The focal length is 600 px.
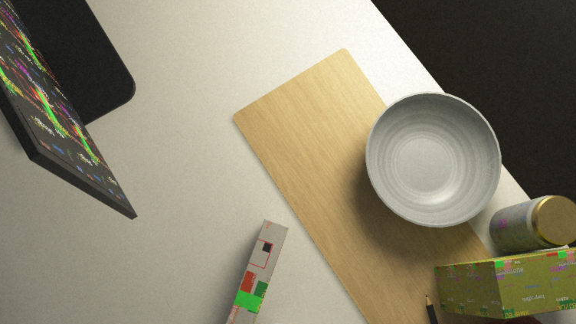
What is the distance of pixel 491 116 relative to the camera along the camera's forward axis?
1371 millimetres

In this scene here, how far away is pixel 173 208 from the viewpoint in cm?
83.3

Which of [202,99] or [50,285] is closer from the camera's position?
[50,285]

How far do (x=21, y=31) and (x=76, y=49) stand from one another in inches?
7.56

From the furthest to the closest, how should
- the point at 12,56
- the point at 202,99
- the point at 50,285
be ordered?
1. the point at 202,99
2. the point at 50,285
3. the point at 12,56

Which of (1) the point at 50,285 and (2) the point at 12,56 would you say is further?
(1) the point at 50,285

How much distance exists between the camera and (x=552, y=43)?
1.048 m

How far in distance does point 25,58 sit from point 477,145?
0.595 metres

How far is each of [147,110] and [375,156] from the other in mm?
329

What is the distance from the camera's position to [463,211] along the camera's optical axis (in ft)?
2.715

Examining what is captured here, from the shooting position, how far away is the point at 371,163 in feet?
2.728

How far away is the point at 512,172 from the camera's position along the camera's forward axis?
1.447m

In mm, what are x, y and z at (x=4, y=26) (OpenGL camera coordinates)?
(-256, 123, -551)

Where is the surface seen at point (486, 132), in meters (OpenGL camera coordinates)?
(0.278, 0.041, -0.842)

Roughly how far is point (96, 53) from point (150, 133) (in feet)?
0.454

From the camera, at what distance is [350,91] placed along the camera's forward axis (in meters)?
0.883

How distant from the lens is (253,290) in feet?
2.531

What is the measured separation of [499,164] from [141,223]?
19.58 inches

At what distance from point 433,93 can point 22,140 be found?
0.599 m

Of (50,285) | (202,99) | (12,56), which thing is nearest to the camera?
(12,56)

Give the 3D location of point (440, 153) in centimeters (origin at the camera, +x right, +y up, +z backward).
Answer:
(22.0, 1.2, -87.0)

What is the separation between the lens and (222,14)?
0.895m
